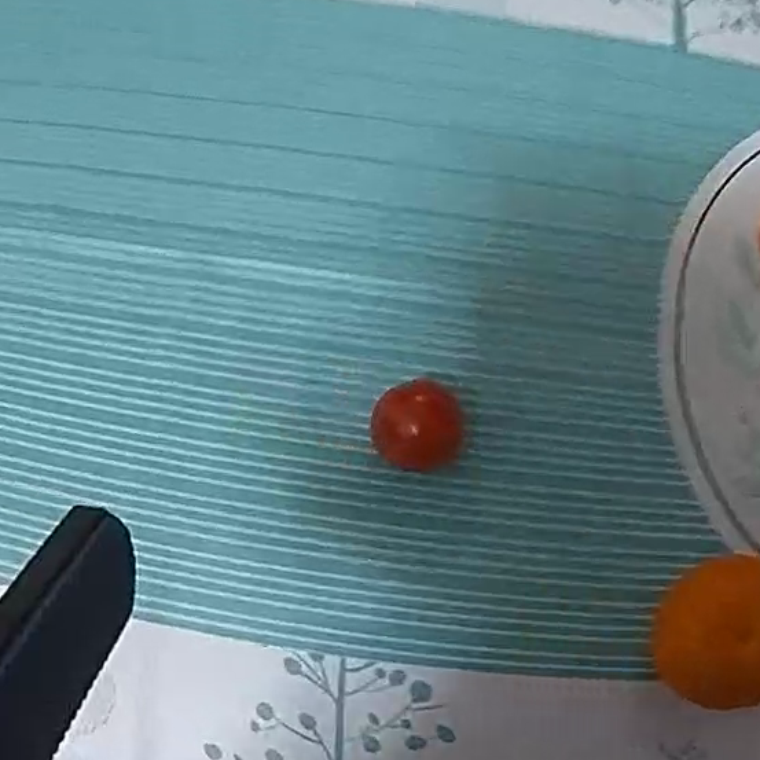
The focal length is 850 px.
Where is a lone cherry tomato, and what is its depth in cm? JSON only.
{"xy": [415, 426], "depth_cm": 23.2}
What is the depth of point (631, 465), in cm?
25.6
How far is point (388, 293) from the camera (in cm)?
26.8
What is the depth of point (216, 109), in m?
0.29
